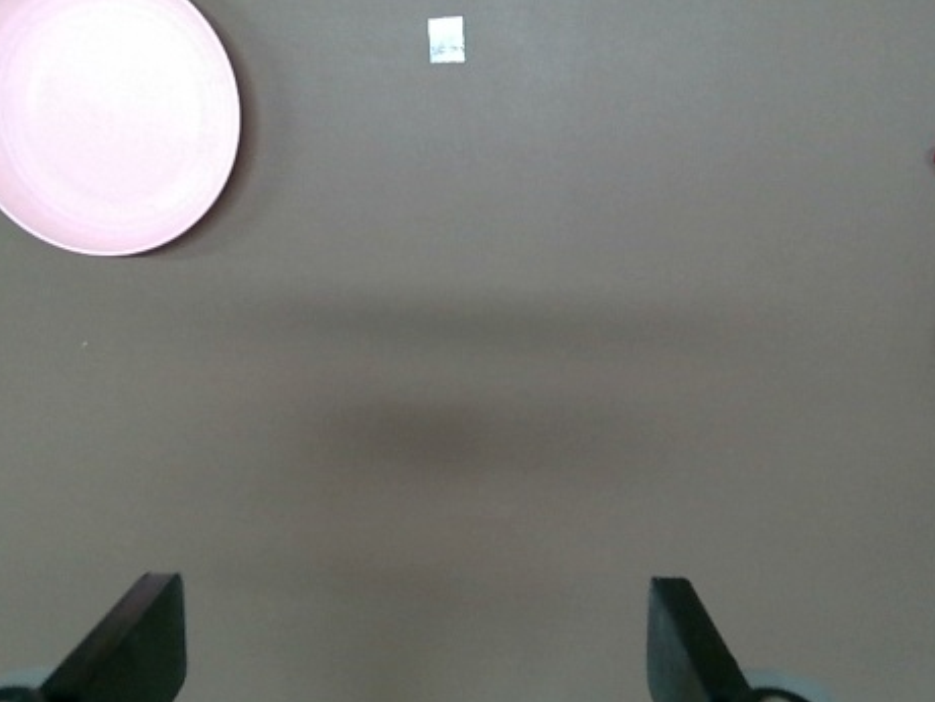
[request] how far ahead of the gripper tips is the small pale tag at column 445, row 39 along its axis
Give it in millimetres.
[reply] 399 millimetres.
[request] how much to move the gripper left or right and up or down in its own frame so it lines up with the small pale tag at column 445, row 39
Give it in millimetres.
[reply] Left by 7 millimetres, then up by 206 millimetres.
